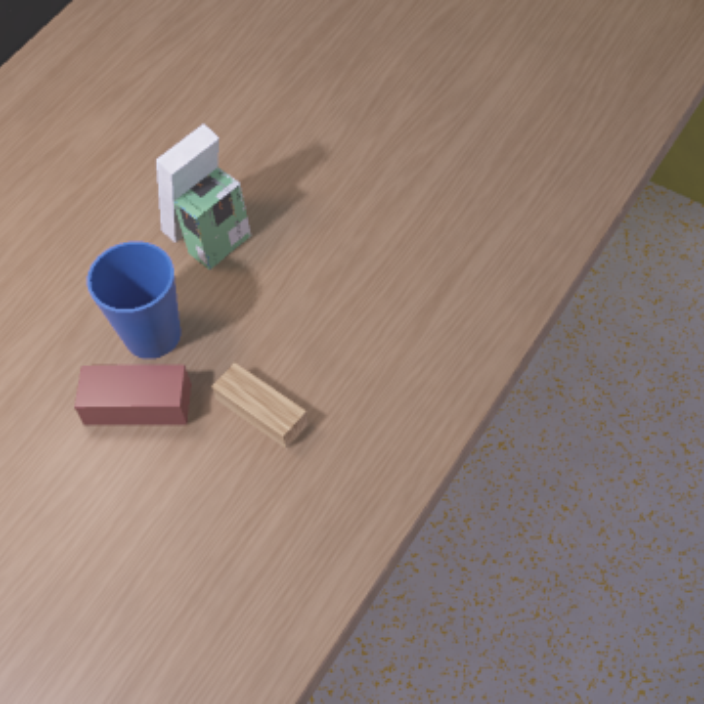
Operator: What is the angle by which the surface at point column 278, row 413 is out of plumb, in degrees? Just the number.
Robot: 90
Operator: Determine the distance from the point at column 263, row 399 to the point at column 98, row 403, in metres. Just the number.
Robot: 0.146
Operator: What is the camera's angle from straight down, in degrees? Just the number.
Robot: 31
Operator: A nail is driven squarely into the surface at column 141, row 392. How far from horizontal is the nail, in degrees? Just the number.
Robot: 90
